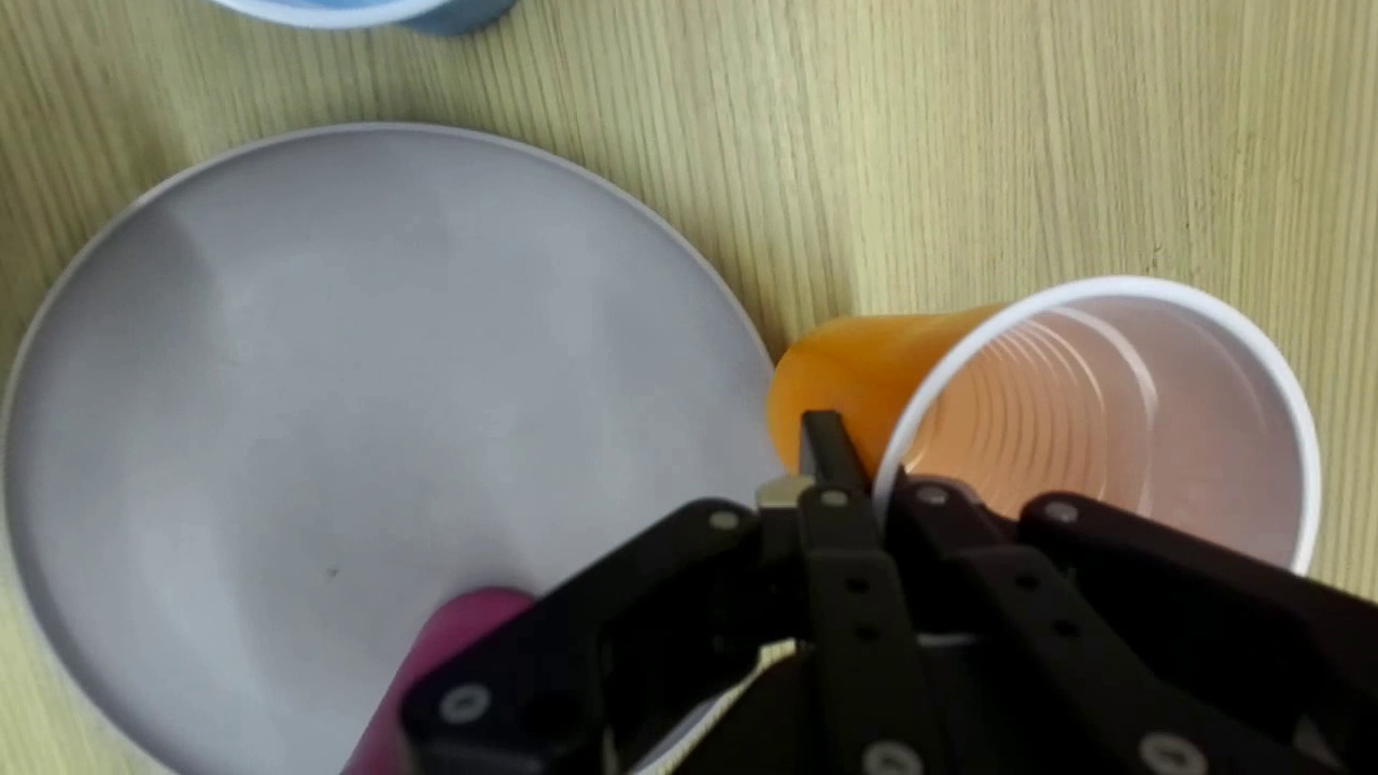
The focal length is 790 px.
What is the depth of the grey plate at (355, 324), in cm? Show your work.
Actual size ≈ 25.2 cm
Edges: (40, 617), (648, 212)
Size in the image = √((648 - 40)² + (617 - 212)²) = 731 px
Distance = focal length × actual size / size in the image = 790 × 25.2 / 731 = 27.2 cm
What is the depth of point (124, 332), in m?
0.258
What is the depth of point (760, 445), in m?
0.294
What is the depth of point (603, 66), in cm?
26.1
